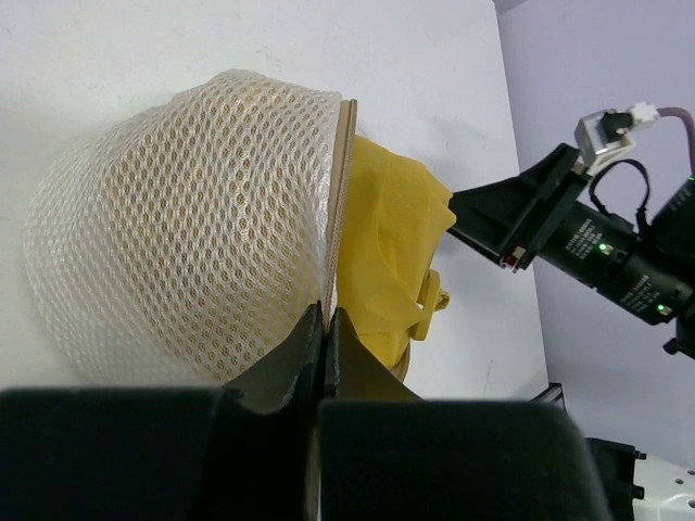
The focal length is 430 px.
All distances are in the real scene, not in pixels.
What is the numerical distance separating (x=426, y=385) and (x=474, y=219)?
0.628ft

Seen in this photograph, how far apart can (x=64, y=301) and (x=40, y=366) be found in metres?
0.042

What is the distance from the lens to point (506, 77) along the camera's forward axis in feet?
2.651

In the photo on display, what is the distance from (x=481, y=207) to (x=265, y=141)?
0.766 ft

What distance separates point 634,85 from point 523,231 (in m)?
0.535

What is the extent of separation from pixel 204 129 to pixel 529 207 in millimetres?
253

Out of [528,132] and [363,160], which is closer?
[363,160]

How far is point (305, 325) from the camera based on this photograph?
12.1 cm

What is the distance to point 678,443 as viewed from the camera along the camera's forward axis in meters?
0.648

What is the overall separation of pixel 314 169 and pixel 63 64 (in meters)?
0.178

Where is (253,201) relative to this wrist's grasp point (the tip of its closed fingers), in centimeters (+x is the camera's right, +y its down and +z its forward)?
(-2.7, -4.0, 0.4)

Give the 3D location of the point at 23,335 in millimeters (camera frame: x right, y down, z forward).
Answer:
(-152, 34, 198)

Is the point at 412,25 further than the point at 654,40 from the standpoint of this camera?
No

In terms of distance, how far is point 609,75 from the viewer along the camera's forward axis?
2.278ft

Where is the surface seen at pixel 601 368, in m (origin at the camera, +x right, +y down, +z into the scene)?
(0.434, 0.179, 0.716)

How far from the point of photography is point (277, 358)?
3.74 inches

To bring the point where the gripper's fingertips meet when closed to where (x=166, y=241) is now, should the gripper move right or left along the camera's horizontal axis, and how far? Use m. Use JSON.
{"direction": "left", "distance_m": 0.063}

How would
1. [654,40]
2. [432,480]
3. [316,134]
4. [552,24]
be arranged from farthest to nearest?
[552,24], [654,40], [316,134], [432,480]

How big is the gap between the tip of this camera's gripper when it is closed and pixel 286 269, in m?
0.023

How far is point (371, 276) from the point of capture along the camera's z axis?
0.595ft

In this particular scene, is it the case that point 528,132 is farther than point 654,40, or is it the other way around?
point 528,132

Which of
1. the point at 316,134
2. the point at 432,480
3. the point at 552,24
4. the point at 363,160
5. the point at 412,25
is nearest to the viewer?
the point at 432,480

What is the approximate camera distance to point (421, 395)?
43.6 cm

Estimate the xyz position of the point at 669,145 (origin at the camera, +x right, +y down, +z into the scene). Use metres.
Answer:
(0.495, -0.180, 0.643)

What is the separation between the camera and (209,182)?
0.157 metres

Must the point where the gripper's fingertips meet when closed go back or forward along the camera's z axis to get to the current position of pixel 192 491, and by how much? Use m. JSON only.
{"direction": "back", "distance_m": 0.119}

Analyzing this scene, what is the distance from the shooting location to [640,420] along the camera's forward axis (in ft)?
2.235
